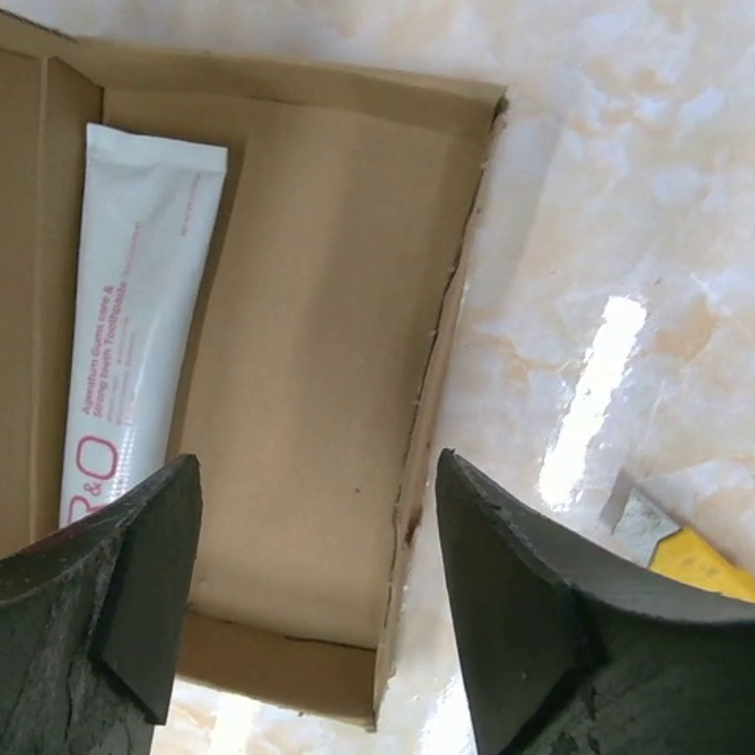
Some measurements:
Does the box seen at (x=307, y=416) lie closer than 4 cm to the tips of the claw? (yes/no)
no
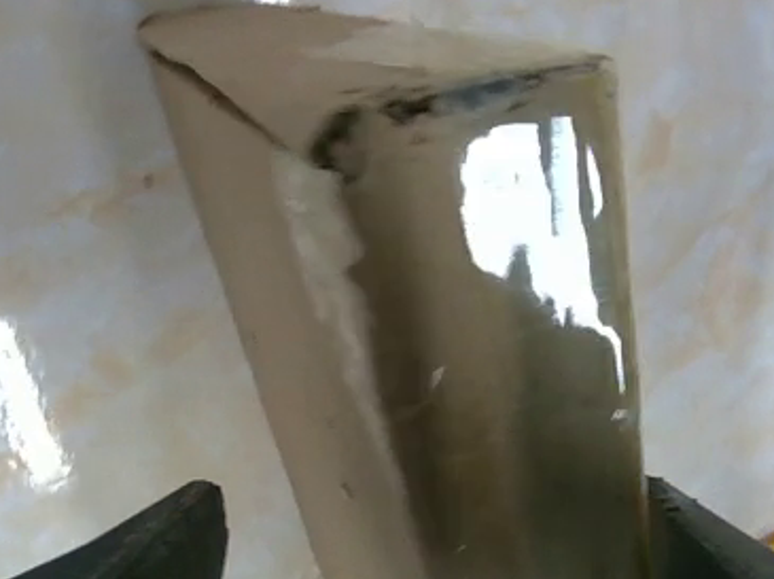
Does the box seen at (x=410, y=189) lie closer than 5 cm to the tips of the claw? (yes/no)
no
